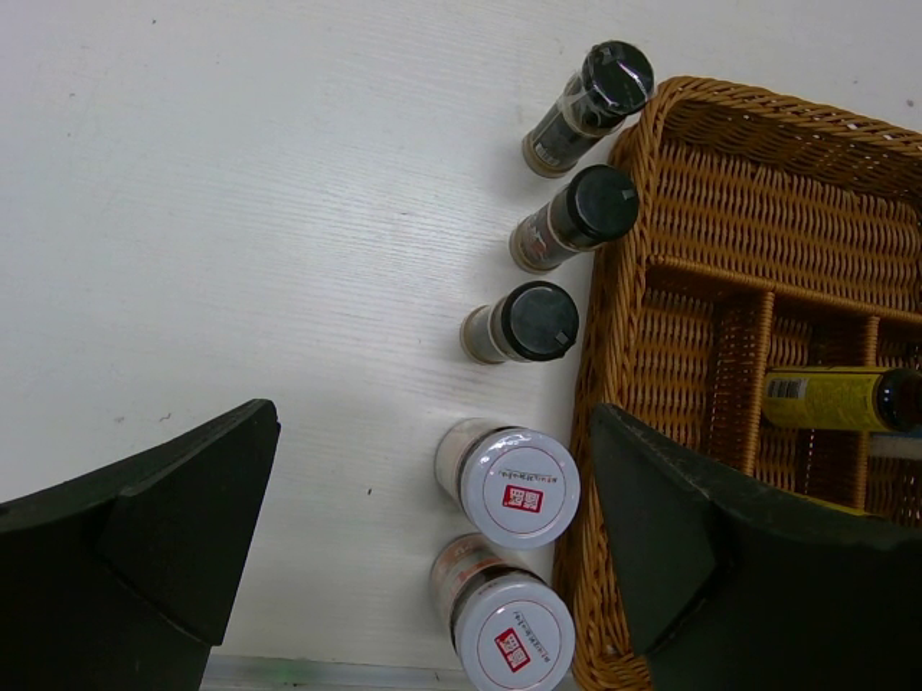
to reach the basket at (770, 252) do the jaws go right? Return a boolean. True
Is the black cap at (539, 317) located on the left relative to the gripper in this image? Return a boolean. False
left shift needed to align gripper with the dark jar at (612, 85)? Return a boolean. False
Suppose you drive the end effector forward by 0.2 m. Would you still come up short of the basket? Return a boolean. True
